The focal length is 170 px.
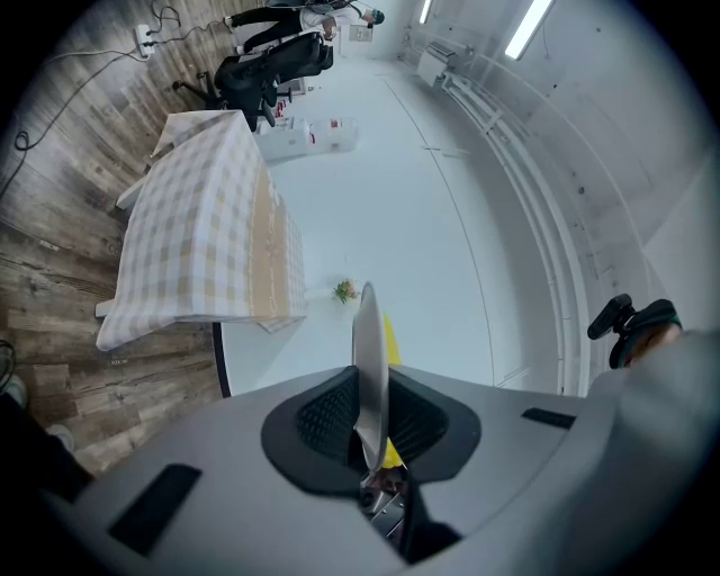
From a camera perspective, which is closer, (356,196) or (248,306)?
(248,306)

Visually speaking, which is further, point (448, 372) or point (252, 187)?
point (448, 372)

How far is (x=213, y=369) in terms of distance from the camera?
2.912ft

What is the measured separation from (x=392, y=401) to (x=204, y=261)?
0.373 m

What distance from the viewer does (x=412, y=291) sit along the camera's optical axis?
3.841 feet

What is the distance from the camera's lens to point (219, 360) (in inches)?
37.09

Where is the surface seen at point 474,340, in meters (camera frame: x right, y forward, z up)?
(0.874, 1.128, -0.453)

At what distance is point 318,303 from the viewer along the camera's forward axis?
1.096 m

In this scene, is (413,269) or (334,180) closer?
(413,269)

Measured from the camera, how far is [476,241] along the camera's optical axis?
1313 mm

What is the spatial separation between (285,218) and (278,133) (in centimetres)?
104.6

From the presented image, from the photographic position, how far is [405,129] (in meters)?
1.591

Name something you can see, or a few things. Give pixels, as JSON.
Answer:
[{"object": "plate", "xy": [367, 361]}, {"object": "corn", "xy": [389, 338]}]

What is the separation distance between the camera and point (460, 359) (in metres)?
1.091

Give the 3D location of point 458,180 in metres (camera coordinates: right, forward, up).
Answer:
(1.012, 1.463, 1.046)

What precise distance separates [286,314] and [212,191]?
539mm

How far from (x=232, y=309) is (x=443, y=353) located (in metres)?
1.253

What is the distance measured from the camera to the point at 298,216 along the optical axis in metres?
1.241
